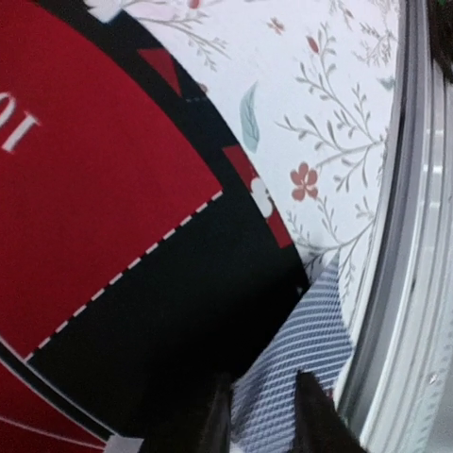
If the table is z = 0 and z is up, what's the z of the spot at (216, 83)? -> Its height is 0.0 centimetres.
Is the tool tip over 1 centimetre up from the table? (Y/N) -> Y
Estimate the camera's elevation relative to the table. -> The camera is at 10.0 centimetres.
